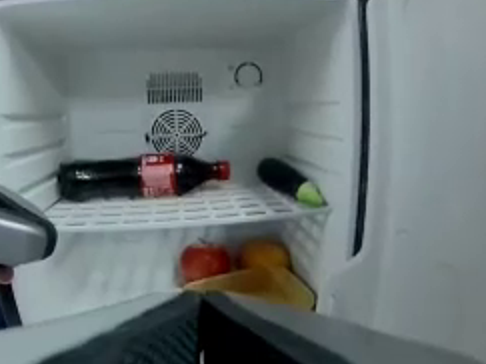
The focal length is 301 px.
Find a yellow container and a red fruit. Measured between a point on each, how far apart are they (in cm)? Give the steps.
Yellow container: at (281, 284), depth ≈ 43.1 cm
Red fruit: at (207, 264), depth ≈ 44.5 cm
Offset across the image ≈ 11.7 cm
Depth offset = 44.5 - 43.1 = 1.4 cm
Distance = √(offset across the image² + depth offset²) = √(11.7² + 1.4²) = 11.8 cm
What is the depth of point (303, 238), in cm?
42.3
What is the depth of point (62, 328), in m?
0.066
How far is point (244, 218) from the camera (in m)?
0.338
